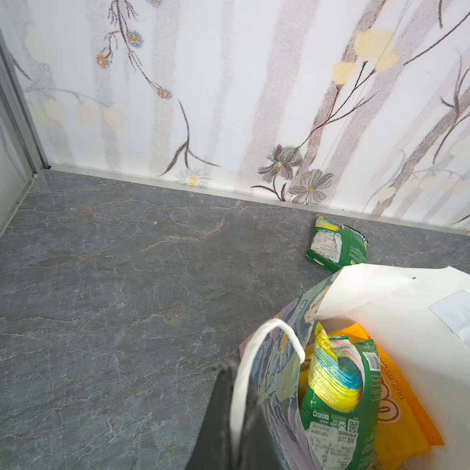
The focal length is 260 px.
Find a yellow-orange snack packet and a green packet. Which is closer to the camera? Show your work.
Yellow-orange snack packet: at (407, 436), depth ≈ 28.6 cm
Green packet: at (336, 250), depth ≈ 52.5 cm
Depths: 28.6 < 52.5
Closer to the camera: yellow-orange snack packet
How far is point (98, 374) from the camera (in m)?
0.342
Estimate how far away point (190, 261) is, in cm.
47.3
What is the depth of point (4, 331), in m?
0.344
